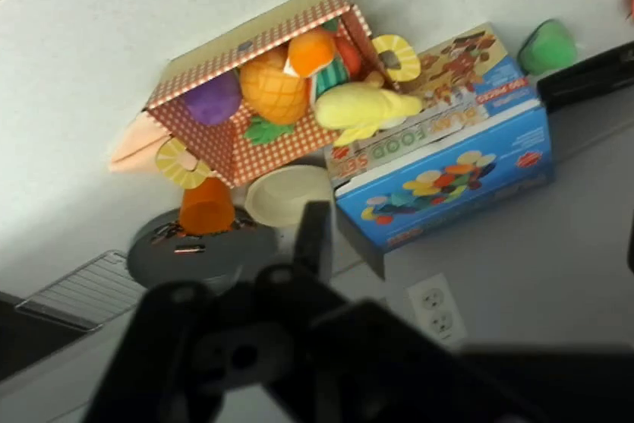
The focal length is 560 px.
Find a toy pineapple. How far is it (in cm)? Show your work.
Pixel: (273, 89)
Edges: (259, 116), (284, 72)
Apparent size = sqrt((284 - 259)^2 + (116 - 72)^2) = 51 px
Physical size: about 6.4 cm
Depth = focal length * physical size / apparent size = 560 * 6.4 / 51 = 70.3 cm
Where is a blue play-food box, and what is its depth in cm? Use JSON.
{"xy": [446, 168], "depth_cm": 71.9}
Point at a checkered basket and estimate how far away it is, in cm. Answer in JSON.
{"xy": [245, 34], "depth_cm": 66.1}
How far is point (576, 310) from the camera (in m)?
0.772
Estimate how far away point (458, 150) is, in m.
0.697
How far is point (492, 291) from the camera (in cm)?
84.0
